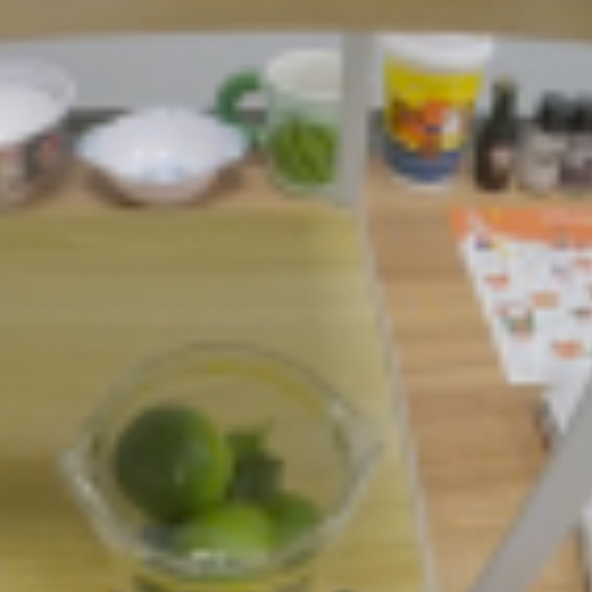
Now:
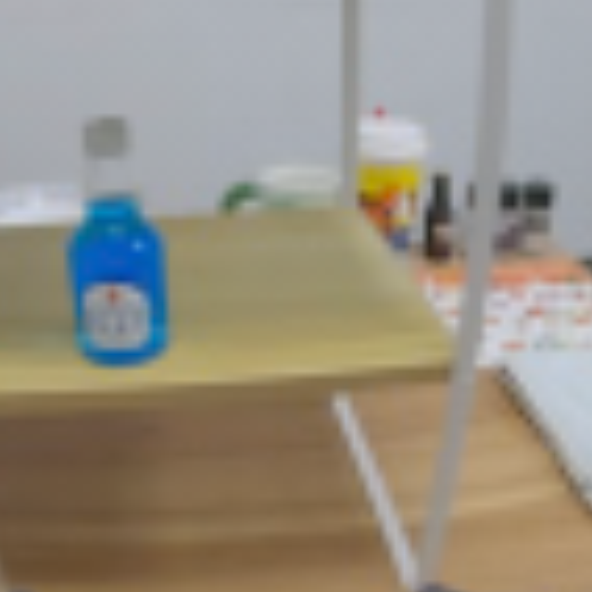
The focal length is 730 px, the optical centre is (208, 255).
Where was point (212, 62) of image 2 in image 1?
out of view
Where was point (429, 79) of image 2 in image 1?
out of view
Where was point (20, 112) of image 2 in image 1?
out of view
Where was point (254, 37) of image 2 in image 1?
out of view
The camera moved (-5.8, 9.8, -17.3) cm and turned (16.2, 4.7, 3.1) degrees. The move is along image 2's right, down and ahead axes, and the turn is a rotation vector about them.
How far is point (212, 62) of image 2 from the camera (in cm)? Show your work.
Same point in image 1: out of view, so can't triangulate
Depth by eye ~ 203.6 cm
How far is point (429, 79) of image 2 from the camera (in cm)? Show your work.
Same point in image 1: out of view, so can't triangulate
Depth by eye ~ 210.3 cm
